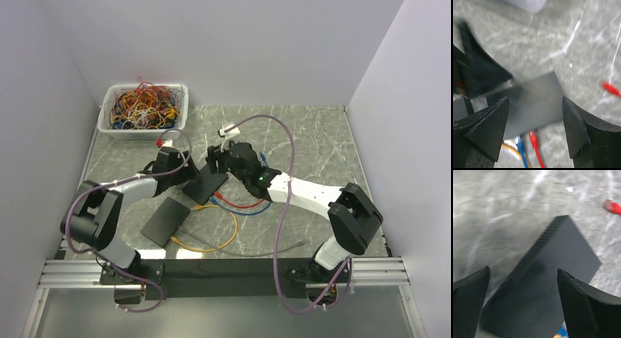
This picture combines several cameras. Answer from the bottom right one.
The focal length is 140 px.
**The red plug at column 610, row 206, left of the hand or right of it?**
I'm going with right.

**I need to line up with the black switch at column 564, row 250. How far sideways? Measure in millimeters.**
49 millimeters right or so.

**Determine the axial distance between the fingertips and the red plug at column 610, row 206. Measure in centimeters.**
12.8 centimeters.

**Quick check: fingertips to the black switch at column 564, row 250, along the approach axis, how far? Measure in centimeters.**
Looks like 2.8 centimeters.

